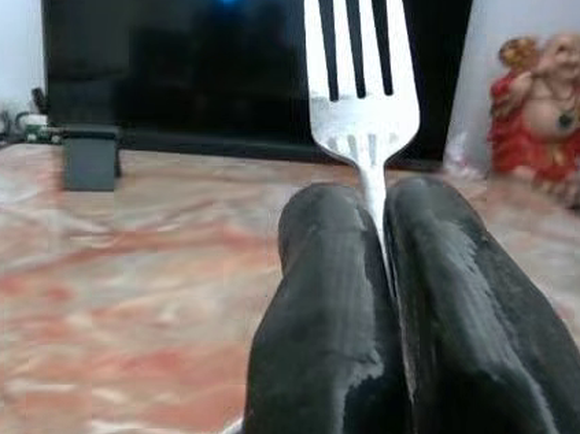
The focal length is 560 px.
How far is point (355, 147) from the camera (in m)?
0.115
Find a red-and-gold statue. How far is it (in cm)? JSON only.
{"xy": [547, 121], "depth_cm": 145.1}
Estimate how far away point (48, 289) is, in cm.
45.7
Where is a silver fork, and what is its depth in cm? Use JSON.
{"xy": [358, 129], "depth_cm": 11.7}
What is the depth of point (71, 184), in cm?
70.3
